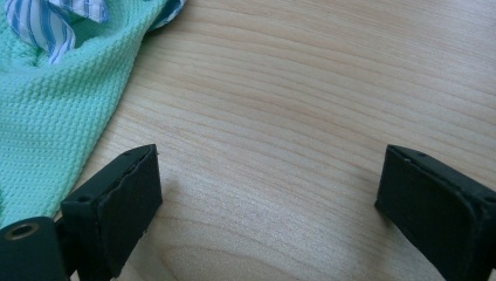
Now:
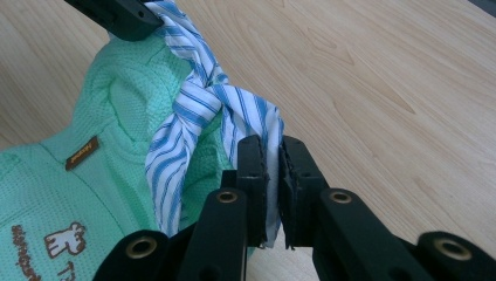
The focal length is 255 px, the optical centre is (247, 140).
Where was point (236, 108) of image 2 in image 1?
moved
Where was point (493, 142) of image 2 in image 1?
out of view
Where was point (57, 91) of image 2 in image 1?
out of view
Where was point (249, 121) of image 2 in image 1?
moved
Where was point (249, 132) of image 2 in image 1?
moved
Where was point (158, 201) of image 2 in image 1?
moved
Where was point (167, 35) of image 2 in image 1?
out of view
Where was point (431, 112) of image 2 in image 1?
out of view
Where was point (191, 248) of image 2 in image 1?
on the gripper
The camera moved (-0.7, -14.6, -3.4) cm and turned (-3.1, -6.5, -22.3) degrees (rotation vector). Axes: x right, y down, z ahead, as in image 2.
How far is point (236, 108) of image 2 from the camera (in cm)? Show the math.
Match in image 1: it moved, so can't triangulate
Depth by eye ≈ 9.3 cm
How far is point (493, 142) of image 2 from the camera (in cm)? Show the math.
Match in image 1: out of view, so can't triangulate
Depth by eye ≈ 21.9 cm
